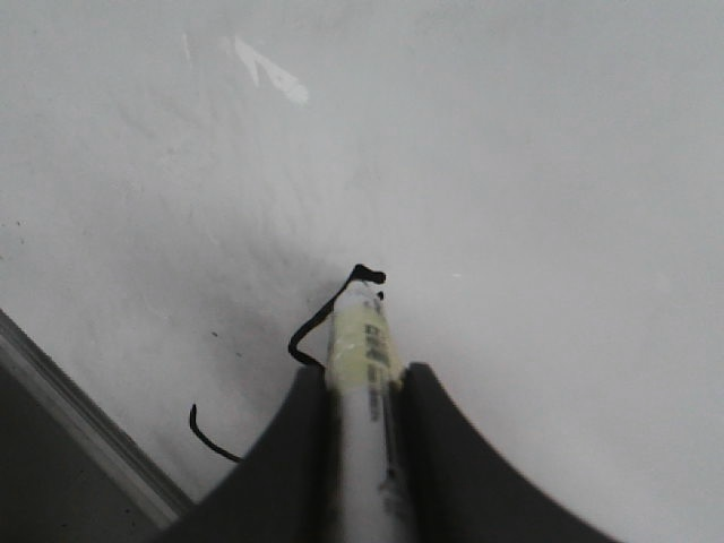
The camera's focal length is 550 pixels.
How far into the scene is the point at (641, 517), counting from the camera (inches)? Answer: 6.5
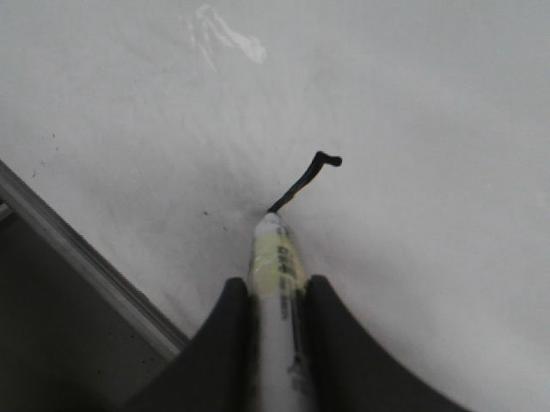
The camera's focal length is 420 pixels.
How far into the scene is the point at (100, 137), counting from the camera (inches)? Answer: 8.8
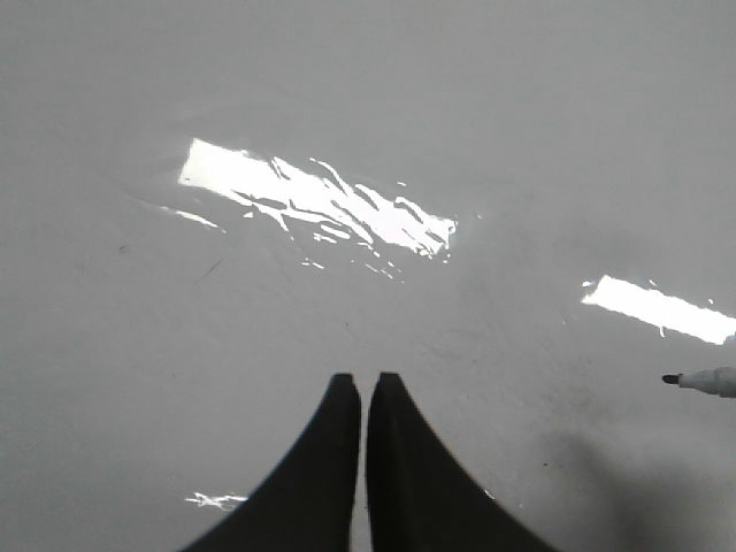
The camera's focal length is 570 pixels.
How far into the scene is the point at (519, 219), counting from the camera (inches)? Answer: 14.0
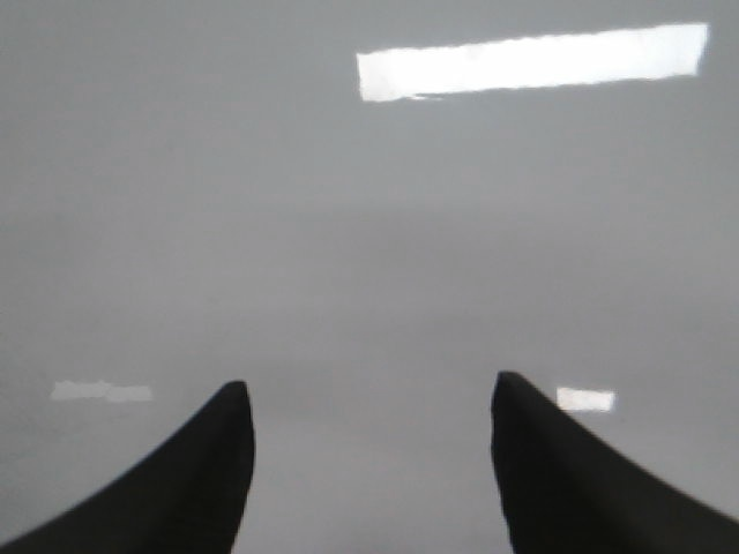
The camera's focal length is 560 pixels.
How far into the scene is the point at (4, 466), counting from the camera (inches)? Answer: 10.9
